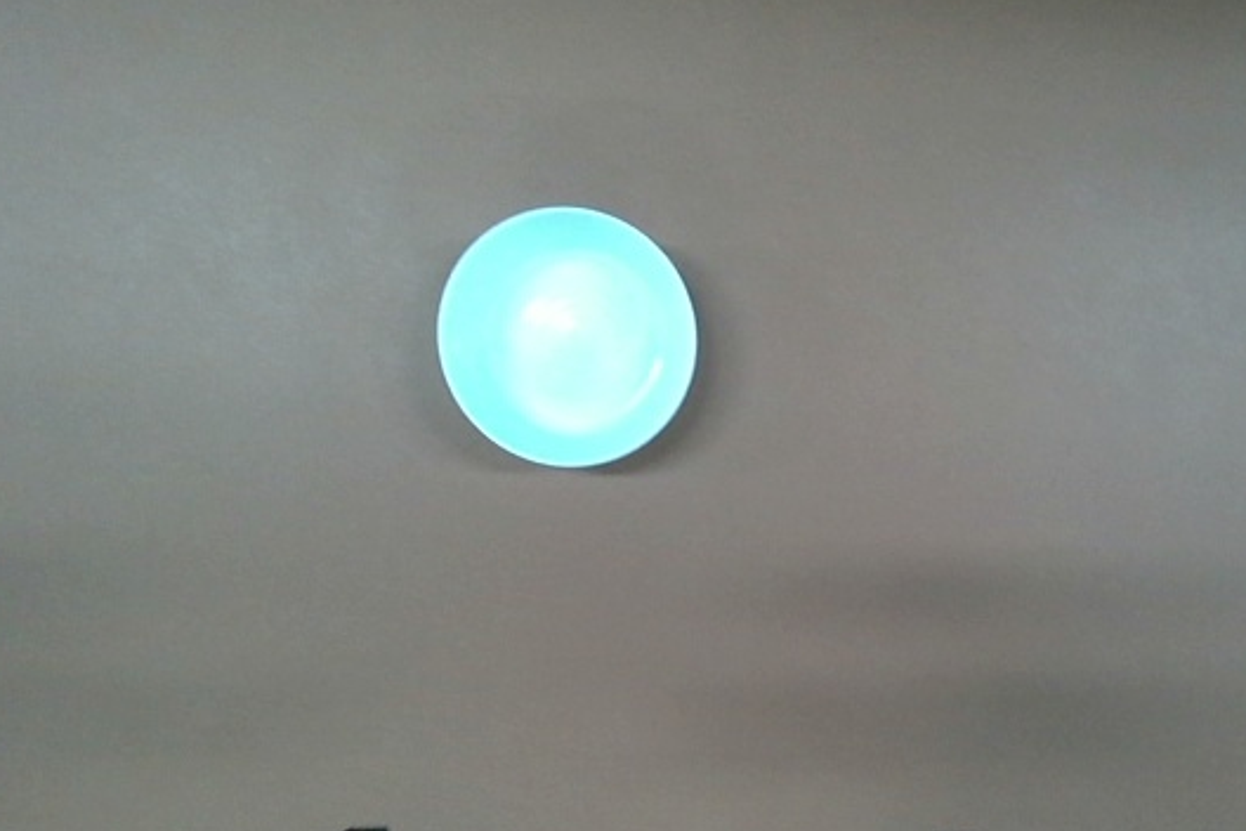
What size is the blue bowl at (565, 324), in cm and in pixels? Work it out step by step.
Physical size ≈ 12.2 cm
Opposite edges: (567, 208), (567, 466)
Size in the image = 466 - 208 = 258 px
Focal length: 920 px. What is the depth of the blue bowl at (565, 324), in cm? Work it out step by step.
Distance from the camera = focal length · physical size / size in the image = 920 · 12.2 / 258 = 43.5 cm
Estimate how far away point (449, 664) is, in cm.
49.4
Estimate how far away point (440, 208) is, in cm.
45.9
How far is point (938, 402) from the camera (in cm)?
49.1
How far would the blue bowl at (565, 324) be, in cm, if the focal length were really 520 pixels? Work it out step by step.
Distance from the camera = focal length · physical size / size in the image = 520 · 12.2 / 258 = 24.6 cm
